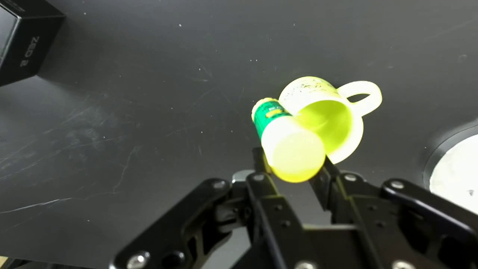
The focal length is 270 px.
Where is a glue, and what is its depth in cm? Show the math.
Location: (292, 145)
Edge pixels: (267, 160), (299, 123)
Apparent size = sqrt((299 - 267)^2 + (160 - 123)^2) = 49 px
Physical size: about 2.8 cm
Distance = focal length * physical size / apparent size = 270 * 2.8 / 49 = 15.4 cm
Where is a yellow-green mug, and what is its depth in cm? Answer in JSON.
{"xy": [337, 127], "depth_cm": 35.6}
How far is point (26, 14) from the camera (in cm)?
29.4
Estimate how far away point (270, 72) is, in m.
0.37
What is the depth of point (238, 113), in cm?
40.2
